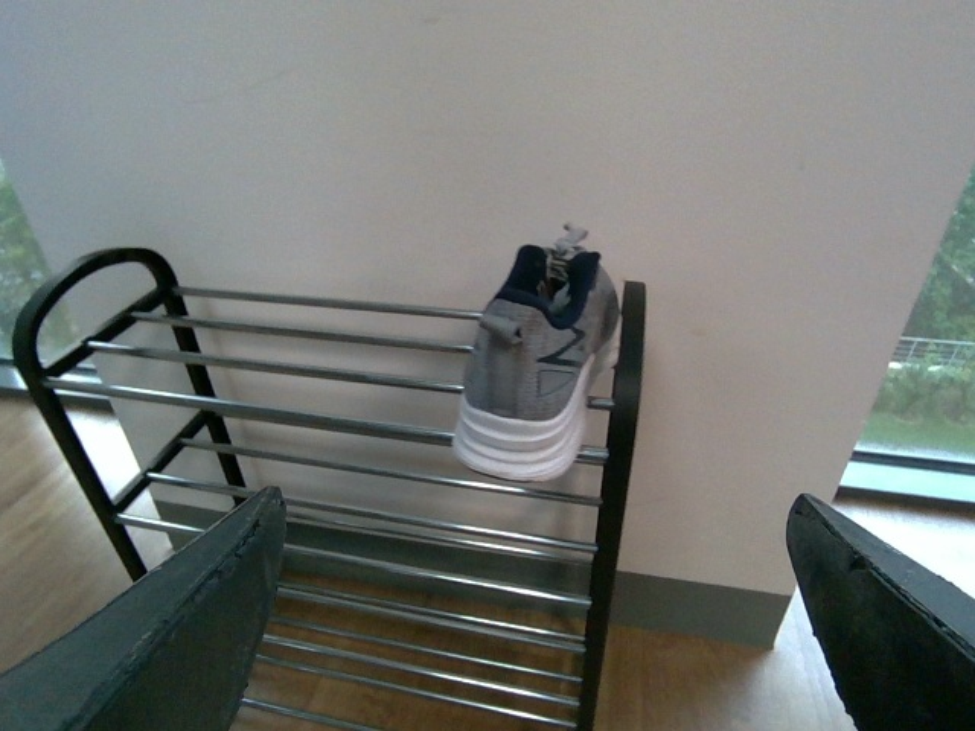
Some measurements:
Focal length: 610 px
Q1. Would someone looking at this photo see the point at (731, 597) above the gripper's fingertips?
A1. no

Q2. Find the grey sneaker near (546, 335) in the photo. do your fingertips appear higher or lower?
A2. lower

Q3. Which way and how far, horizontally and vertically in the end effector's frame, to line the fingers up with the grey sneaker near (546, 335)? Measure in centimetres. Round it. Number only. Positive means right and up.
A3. [3, -10]

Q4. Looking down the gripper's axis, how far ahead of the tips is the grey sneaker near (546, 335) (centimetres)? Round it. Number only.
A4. 26

